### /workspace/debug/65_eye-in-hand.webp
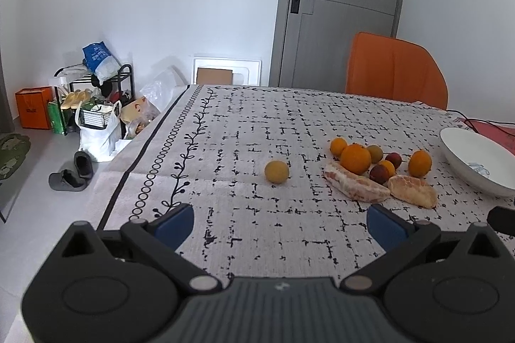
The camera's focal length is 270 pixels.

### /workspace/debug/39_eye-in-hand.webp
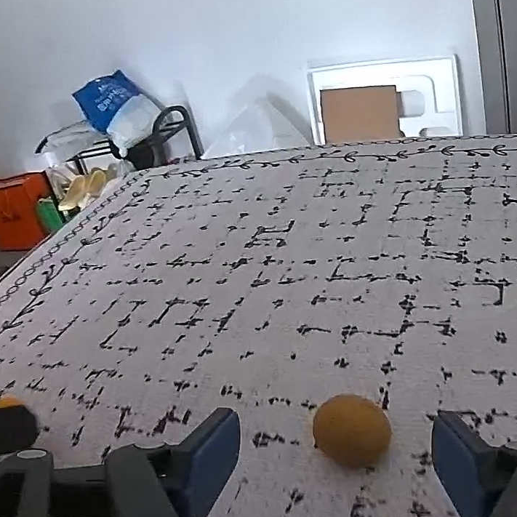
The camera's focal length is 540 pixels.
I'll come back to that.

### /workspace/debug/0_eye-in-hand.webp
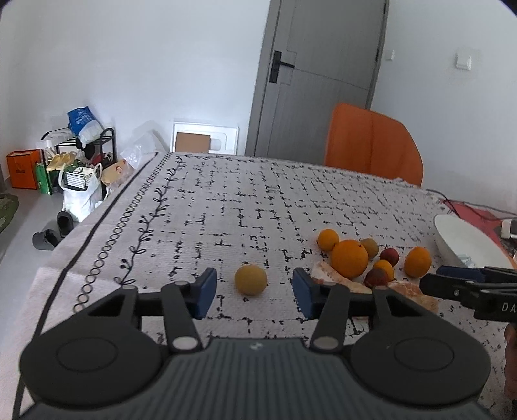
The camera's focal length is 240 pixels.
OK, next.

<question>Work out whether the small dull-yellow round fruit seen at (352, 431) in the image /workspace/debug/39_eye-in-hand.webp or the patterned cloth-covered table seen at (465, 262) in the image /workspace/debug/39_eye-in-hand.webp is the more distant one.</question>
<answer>The patterned cloth-covered table.</answer>
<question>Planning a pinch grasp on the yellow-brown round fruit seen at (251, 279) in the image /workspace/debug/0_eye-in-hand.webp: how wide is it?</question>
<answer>0.028 meters.</answer>
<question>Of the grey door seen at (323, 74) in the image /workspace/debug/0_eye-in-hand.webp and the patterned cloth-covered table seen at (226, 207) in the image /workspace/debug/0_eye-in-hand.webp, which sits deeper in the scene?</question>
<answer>The grey door.</answer>
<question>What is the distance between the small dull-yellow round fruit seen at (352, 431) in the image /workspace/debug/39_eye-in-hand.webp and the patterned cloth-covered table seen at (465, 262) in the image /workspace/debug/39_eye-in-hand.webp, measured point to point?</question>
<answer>0.129 meters.</answer>
